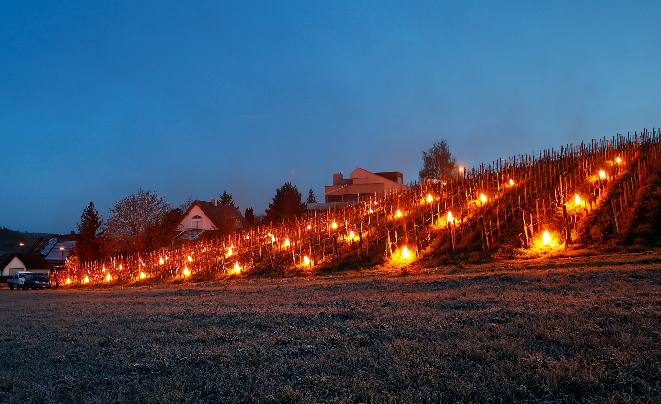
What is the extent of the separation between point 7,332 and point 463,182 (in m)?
20.5

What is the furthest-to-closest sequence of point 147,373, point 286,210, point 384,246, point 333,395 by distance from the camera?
point 286,210 → point 384,246 → point 147,373 → point 333,395

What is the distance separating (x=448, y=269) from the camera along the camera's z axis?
41.1 ft

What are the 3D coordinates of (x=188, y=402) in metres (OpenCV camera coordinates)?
(-1.07, 1.51, 2.97)

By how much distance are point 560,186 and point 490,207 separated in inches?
131

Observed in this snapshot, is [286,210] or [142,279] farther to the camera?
[286,210]

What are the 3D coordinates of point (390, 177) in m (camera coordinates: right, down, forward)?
(7.90, -3.24, 52.12)

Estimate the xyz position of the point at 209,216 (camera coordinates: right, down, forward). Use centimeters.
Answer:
(-1472, 170, 4791)

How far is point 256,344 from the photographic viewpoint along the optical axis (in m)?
4.44

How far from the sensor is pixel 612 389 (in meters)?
2.75

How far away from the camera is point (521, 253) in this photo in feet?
42.7

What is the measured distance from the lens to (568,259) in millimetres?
11023

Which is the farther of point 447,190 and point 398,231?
point 447,190

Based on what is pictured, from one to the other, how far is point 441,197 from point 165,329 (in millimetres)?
17422

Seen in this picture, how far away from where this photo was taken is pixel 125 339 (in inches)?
207

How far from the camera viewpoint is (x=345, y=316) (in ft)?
19.2

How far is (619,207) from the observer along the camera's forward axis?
13.4 m

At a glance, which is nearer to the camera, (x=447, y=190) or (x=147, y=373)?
(x=147, y=373)

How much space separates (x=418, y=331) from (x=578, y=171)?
54.4 ft

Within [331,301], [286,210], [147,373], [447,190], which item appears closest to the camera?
[147,373]

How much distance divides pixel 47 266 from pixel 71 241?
834cm

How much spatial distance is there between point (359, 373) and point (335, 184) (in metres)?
48.9

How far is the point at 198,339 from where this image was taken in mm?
4949
